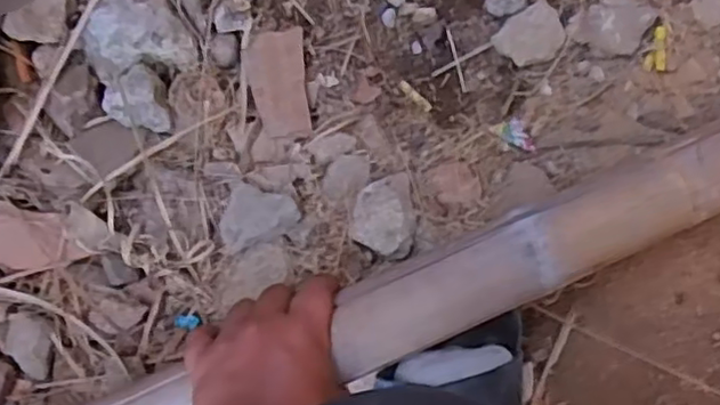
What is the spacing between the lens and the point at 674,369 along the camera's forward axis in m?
0.571

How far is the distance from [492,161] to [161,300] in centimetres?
29.6

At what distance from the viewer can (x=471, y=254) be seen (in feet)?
1.577

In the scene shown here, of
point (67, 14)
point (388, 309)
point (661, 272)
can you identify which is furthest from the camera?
point (67, 14)

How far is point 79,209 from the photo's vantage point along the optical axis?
60.1 centimetres

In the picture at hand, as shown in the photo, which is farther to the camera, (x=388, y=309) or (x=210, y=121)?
(x=210, y=121)

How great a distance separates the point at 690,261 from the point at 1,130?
0.581 m

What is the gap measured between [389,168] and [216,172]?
143 millimetres

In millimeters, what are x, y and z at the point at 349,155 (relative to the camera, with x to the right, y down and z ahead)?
(-8, -38, 608)

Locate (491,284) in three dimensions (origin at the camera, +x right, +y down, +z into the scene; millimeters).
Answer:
(86, 54, 480)

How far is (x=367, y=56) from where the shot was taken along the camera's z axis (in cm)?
64.7

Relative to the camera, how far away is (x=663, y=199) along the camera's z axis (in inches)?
18.54

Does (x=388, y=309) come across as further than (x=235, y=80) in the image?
No

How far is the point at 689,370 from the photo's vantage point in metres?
0.571

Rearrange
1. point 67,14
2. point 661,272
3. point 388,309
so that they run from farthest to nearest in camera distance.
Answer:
point 67,14 → point 661,272 → point 388,309

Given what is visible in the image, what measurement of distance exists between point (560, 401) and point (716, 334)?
0.442ft

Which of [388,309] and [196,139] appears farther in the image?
[196,139]

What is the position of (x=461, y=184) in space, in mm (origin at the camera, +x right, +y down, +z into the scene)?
(82, -15, 588)

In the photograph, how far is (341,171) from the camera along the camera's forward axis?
23.82 inches

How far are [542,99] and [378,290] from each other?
0.223 metres

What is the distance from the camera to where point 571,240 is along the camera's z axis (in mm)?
476

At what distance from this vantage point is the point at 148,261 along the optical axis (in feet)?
1.982

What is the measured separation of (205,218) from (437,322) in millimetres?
230
